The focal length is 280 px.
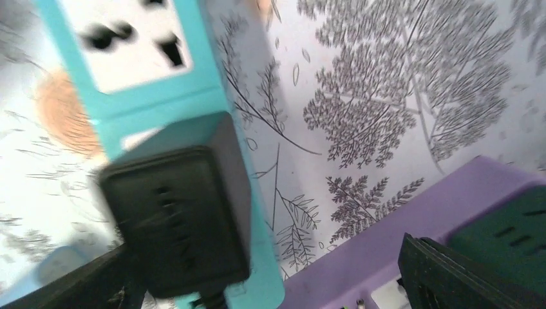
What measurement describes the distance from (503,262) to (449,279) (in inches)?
1.83

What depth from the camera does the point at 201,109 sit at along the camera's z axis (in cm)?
9.9

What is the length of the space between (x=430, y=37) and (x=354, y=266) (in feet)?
0.389

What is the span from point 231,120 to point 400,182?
10.3 cm

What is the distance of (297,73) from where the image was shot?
0.129m

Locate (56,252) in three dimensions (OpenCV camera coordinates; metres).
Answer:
(-0.106, 0.046, 0.133)

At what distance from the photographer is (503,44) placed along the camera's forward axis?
13.5 cm

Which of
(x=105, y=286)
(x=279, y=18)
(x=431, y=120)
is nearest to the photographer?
(x=105, y=286)

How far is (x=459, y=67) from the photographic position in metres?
0.136

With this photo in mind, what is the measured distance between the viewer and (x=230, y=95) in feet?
0.422

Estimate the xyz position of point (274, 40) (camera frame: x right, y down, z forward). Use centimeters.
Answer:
(0.0, -5.2, 12.4)

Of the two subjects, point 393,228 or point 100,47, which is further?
point 393,228

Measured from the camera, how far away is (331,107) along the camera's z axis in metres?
0.135

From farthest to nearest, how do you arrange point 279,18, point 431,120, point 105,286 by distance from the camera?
1. point 431,120
2. point 279,18
3. point 105,286

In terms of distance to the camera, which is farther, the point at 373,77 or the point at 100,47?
the point at 373,77

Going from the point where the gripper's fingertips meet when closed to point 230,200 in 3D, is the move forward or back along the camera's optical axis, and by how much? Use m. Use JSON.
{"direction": "back", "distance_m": 0.036}

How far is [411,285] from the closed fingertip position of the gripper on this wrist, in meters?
0.048

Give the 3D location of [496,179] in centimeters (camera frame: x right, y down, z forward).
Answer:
(10.8, 1.1, 13.3)

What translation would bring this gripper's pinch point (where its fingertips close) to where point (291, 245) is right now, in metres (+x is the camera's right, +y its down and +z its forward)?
(0.008, 0.016, 0.060)

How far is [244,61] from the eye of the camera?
12.5 cm

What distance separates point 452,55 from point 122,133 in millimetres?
152

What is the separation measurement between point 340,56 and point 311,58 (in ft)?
0.045

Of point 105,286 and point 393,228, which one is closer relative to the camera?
point 105,286

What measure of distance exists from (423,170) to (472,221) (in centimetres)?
3.6

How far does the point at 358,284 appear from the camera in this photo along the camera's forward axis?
13.2 centimetres

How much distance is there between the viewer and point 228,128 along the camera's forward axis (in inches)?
3.42

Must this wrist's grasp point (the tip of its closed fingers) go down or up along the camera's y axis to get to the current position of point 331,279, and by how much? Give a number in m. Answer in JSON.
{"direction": "down", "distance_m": 0.030}
